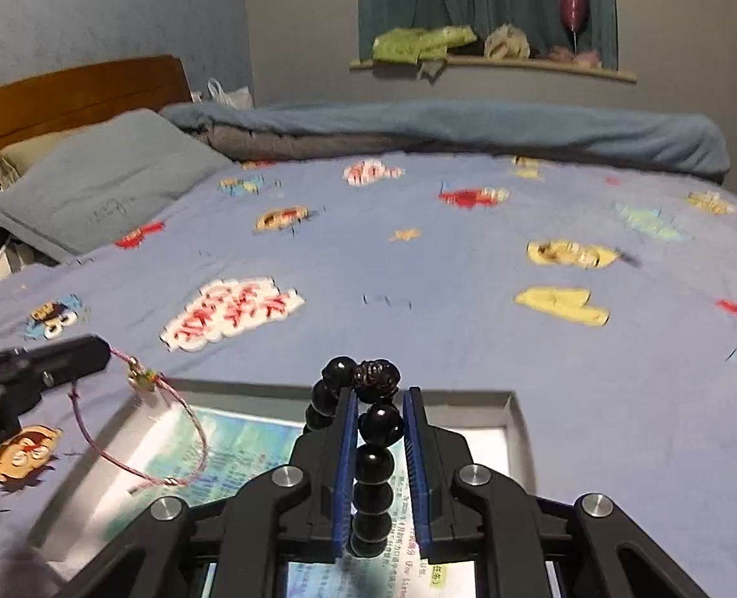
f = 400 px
Of the two, the point at (289, 298) and the point at (495, 184), the one nearest the camera is the point at (289, 298).
Of the two, the point at (153, 35) and the point at (337, 333), the one nearest the camera is the point at (337, 333).
Of the two, the point at (435, 125) and the point at (307, 77), the one nearest the camera is the point at (435, 125).
The distance from the camera to the point at (182, 11) comes out to fifty-six inches.
Between the point at (182, 11) and the point at (337, 333), the distance is eighty inches.
